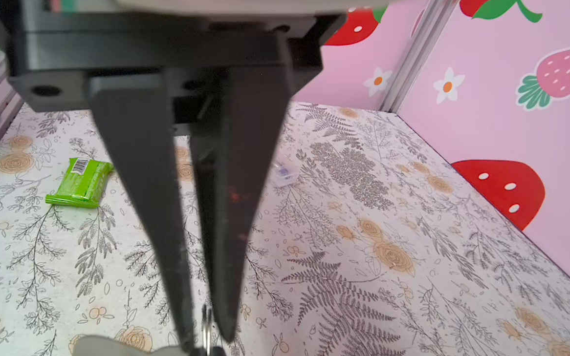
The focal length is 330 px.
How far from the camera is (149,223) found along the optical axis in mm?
83

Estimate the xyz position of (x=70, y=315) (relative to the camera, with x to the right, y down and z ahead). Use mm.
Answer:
(-172, 104, 231)

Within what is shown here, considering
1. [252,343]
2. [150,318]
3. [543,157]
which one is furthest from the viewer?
[543,157]

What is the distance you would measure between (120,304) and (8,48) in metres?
0.237

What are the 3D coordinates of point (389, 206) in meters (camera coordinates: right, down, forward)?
(0.136, 0.038, 0.500)

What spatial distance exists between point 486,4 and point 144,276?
708 mm

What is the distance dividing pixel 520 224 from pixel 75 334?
62.9 centimetres

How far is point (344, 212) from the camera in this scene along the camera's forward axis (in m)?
0.456

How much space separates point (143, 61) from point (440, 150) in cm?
72.8

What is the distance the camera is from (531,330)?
15.90 inches

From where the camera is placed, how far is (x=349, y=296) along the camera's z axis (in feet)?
1.152

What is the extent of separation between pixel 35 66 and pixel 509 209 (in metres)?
0.678

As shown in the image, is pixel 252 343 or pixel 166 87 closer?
pixel 166 87

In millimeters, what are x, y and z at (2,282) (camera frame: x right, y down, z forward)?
(-234, 82, 226)

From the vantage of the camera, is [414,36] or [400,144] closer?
[400,144]

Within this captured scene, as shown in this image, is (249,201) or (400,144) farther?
(400,144)

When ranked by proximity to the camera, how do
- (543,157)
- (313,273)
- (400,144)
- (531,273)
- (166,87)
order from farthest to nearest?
(400,144)
(543,157)
(531,273)
(313,273)
(166,87)

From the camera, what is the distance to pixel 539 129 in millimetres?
587

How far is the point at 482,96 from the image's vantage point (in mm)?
667

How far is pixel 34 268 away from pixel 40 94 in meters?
0.249

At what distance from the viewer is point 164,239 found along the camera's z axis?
3.40 inches

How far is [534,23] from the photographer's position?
0.606 meters

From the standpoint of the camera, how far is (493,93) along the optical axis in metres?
0.649
